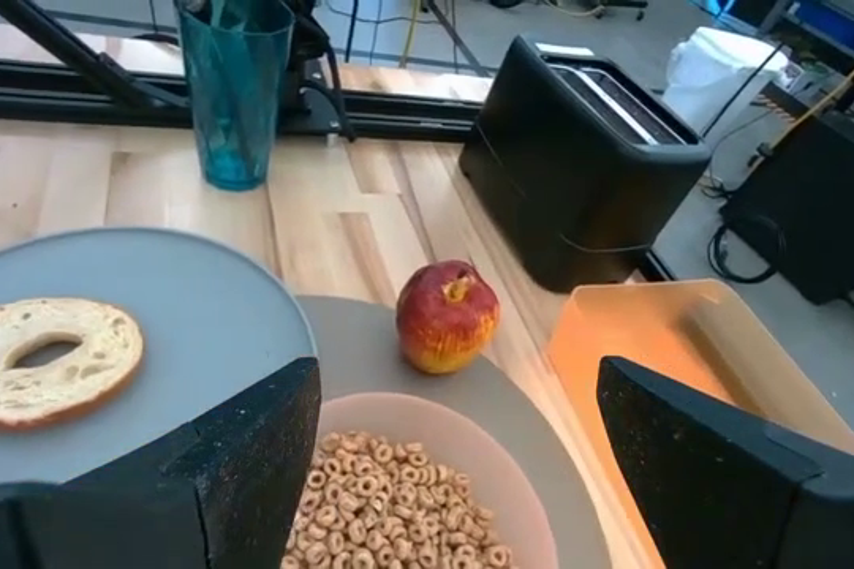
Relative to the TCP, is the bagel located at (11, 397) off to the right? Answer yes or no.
no
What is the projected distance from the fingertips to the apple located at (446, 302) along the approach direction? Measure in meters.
0.232 m
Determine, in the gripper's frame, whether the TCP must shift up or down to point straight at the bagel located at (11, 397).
down
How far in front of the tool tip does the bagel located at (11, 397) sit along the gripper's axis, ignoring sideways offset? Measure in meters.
0.154 m
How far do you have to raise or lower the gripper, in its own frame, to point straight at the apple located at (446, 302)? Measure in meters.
0.078 m down
